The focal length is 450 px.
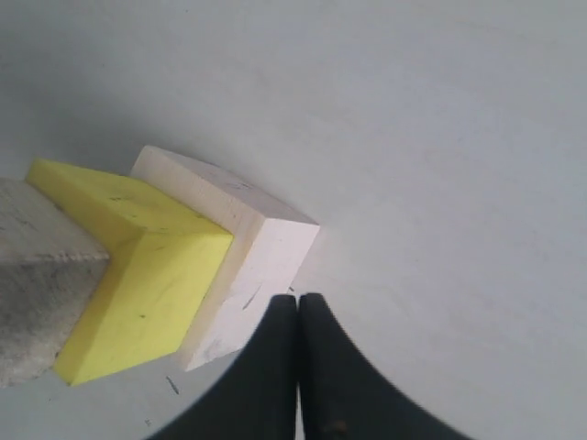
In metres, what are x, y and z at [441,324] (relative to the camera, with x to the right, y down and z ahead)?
(0.081, 0.066, 0.245)

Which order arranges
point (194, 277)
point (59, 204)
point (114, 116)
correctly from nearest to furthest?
1. point (59, 204)
2. point (194, 277)
3. point (114, 116)

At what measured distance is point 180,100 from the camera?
32.2cm

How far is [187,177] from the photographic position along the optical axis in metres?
0.220

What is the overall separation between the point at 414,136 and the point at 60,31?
0.300 metres

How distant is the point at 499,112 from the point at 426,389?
154 mm

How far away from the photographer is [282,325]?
0.097 m

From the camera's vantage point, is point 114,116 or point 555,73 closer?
point 555,73

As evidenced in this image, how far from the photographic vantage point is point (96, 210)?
0.522 ft

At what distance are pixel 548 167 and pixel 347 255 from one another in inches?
4.52

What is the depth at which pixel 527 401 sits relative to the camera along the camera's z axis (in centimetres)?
22.7

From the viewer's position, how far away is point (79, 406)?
1.096ft

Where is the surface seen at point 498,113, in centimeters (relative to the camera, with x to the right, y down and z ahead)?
(11.0, -4.7, 24.3)

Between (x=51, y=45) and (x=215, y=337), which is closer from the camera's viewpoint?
(x=215, y=337)

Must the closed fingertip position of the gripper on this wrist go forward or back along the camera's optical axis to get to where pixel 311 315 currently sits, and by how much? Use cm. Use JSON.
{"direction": "back", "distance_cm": 1.8}

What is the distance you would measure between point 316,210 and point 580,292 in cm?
14.2

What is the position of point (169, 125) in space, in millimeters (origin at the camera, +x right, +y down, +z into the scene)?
(-88, -55, 324)

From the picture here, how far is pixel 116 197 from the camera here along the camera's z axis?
0.174 m

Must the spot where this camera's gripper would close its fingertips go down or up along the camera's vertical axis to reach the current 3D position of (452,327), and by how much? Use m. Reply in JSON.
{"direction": "down", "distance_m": 0.034}

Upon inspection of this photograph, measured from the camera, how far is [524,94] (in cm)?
23.9

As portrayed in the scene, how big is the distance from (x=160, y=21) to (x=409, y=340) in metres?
0.276

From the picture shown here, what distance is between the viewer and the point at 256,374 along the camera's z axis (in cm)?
7.9

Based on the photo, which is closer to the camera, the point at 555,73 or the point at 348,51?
the point at 555,73

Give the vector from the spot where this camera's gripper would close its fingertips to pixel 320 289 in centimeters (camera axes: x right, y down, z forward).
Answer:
(1.6, 1.9, 15.2)

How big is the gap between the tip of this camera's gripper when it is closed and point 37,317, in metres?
0.079

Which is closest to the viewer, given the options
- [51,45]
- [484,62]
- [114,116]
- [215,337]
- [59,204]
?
[59,204]

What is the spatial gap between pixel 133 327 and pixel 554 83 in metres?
0.231
